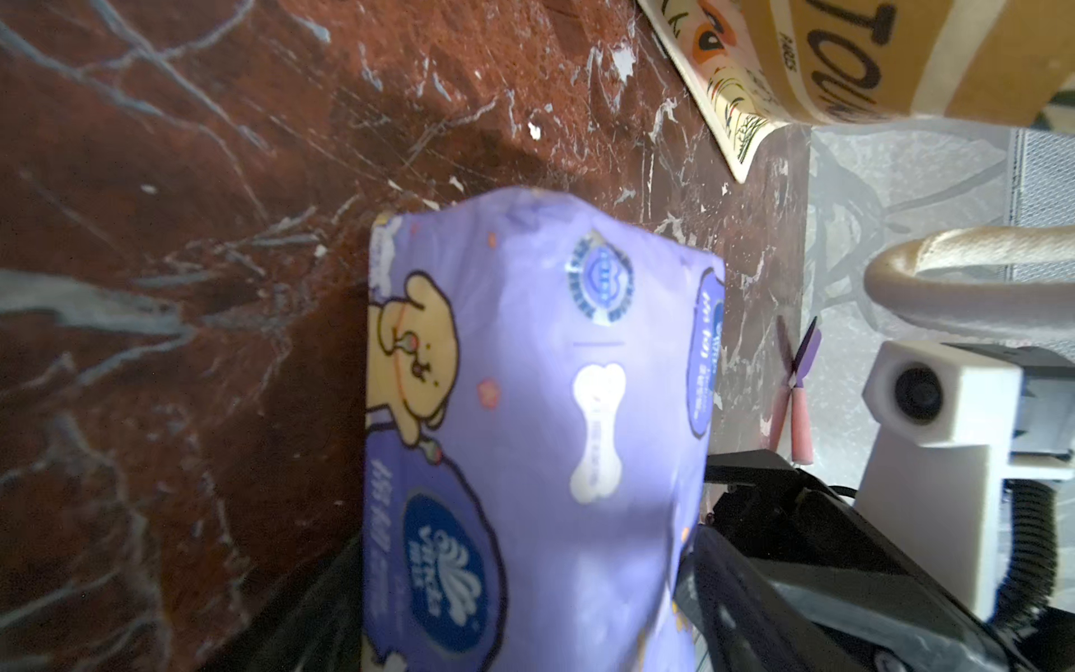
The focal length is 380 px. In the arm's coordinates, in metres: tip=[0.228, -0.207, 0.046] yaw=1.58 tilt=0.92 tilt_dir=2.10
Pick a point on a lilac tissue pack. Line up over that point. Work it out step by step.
Lilac tissue pack: at (546, 318)
Spot straight below the gripper: (535, 547)
Offset right in the picture ≈ -0.019 m (as if seen from straight overhead; perspective puts the point's pixel right of the landing spot)
Offset up in the picture ≈ 0.055 m
Picture right, in the arm's axes = (cos(yaw), sin(yaw)) = (cos(1.58), sin(1.58)) = (-0.009, 1.000)
Picture up, in the arm's axes = (-sin(yaw), cos(yaw)) = (-1.000, -0.009)
Move = offset right * picture right + offset up * picture up = -0.019 * (-0.009, 1.000) + 0.055 * (-1.000, -0.009) = (-0.055, -0.019) m
Goal = tip + move = (0.228, -0.207) + (-0.055, -0.019) = (0.173, -0.226) m
Length of the move = sqrt((-0.055)^2 + (-0.019)^2) = 0.058 m
Lined up already (within 0.02 m)? 0.058 >= 0.02, so no
